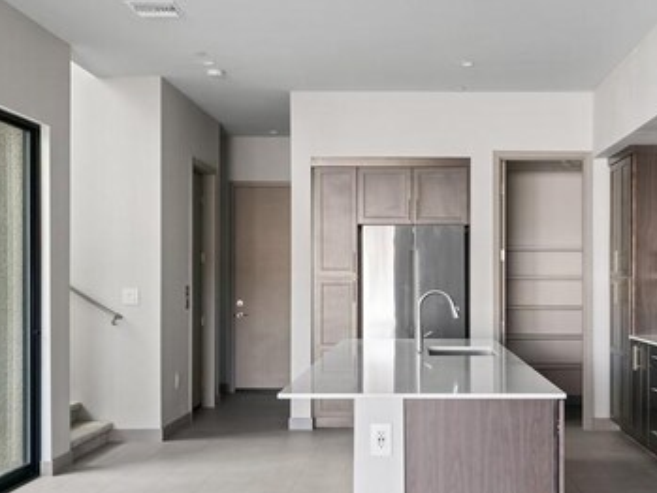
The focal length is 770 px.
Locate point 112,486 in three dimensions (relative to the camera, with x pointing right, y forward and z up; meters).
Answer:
(-1.36, 5.05, -1.53)

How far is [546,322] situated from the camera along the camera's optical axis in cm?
744

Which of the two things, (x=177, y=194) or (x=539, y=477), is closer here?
(x=539, y=477)

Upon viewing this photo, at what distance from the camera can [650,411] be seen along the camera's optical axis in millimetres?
5240

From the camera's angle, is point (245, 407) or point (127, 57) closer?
point (127, 57)

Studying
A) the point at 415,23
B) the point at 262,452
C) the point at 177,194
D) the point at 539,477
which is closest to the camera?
the point at 539,477

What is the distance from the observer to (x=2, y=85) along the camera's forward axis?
4881mm

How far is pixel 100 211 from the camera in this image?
6.67 metres

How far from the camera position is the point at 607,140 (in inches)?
238

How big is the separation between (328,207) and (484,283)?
59.6 inches

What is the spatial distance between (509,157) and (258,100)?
2325 mm

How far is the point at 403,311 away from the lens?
662 centimetres

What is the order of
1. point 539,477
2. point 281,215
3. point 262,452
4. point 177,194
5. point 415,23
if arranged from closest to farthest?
point 539,477 < point 415,23 < point 262,452 < point 177,194 < point 281,215

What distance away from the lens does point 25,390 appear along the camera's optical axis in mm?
5292

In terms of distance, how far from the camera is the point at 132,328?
6552 mm

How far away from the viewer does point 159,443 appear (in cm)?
640

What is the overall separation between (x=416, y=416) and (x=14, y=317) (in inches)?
128

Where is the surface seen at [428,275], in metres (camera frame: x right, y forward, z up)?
(0.87, 6.63, -0.25)

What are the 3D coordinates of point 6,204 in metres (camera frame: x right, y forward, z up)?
(-1.99, 5.14, 0.25)

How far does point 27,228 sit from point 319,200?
7.82ft

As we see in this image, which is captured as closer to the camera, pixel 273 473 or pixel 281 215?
pixel 273 473

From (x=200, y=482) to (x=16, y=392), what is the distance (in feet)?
4.29

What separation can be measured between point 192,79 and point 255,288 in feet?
9.89
